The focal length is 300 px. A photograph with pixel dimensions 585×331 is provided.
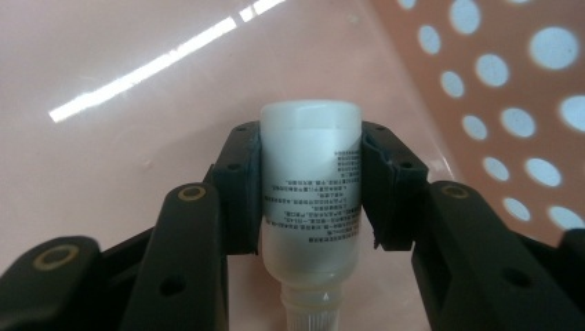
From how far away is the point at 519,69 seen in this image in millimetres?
68

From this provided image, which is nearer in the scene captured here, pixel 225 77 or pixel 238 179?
pixel 238 179

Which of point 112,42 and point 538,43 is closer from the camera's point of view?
point 538,43

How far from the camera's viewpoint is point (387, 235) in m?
0.076

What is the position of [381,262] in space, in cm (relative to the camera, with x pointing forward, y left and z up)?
(11.5, -3.4, -3.7)

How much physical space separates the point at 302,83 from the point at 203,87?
3.5 cm

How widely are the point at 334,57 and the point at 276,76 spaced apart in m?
0.022

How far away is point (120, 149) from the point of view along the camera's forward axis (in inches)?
4.10

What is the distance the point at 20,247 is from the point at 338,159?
0.377 ft

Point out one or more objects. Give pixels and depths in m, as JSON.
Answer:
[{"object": "white bottle", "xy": [312, 189], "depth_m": 0.079}]

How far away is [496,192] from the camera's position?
99 mm

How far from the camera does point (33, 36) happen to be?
0.099 metres

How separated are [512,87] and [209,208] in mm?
77

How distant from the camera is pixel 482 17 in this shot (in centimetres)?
6.9

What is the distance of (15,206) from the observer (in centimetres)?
10.3

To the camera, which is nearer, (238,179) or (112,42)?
(238,179)

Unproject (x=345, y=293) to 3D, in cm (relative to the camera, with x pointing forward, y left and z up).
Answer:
(11.5, -2.0, -4.9)

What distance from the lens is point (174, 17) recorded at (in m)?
0.102
